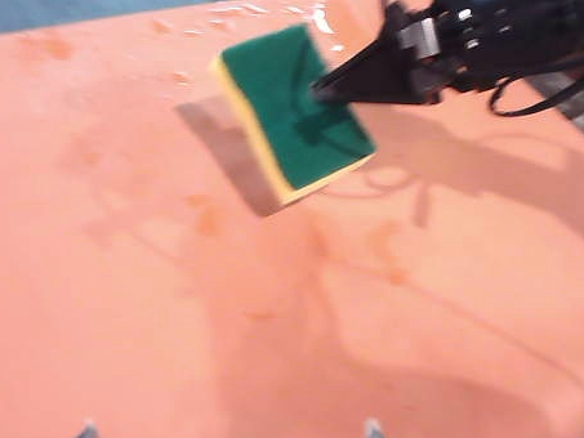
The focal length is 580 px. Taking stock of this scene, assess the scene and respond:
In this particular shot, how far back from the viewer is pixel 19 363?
29.9cm

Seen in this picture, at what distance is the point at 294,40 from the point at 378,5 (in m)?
0.288

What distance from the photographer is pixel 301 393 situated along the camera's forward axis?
33.9 cm

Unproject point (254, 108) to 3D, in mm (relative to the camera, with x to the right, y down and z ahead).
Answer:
(-24, -70, 371)

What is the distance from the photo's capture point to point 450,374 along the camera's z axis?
0.380 meters

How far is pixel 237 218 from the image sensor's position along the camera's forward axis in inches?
15.76

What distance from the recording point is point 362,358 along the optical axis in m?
0.366

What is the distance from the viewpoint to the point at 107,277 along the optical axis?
343mm

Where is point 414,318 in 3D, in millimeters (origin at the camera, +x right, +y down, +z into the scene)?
(83, 68, 398)

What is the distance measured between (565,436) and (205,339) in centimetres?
24.0

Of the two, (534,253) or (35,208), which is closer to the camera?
(35,208)

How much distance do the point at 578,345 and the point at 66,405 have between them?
35.0cm

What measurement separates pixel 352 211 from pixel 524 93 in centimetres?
30.5

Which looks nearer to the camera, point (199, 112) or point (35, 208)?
point (35, 208)

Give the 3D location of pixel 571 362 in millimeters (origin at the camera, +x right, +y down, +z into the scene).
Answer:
(199, 102, 420)

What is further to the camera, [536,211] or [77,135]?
[536,211]

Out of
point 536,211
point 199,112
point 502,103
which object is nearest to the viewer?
point 199,112

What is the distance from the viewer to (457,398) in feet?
1.216

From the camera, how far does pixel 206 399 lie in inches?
12.56

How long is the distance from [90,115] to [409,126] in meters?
0.274

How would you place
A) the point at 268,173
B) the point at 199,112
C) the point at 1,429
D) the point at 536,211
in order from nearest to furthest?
the point at 1,429 < the point at 268,173 < the point at 199,112 < the point at 536,211

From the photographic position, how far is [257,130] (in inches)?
14.62

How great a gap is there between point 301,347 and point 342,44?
33.2cm
